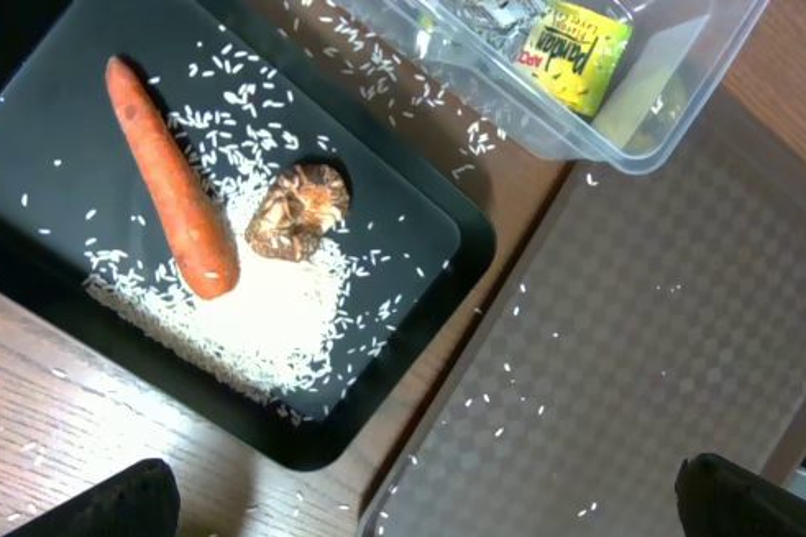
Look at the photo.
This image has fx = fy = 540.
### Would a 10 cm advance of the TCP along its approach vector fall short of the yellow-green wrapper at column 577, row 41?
Yes

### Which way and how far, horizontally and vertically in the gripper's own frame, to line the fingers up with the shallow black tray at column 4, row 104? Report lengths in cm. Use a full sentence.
It's 22.4 cm to the left and 4.1 cm up in the gripper's frame.

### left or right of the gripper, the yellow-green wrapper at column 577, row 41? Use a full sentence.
The yellow-green wrapper at column 577, row 41 lies to the gripper's right.

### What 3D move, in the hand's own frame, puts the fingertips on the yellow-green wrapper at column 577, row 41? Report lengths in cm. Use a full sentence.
It's 9.0 cm to the right, 6.9 cm up and 28.9 cm forward in the gripper's frame.

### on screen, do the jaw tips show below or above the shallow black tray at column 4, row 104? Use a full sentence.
The jaw tips appear below the shallow black tray at column 4, row 104 in the picture.

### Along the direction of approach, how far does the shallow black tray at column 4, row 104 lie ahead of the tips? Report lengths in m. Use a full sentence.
Ignoring sideways offset, the shallow black tray at column 4, row 104 is ahead of the fingertips along the gripper's axis by 0.223 m.

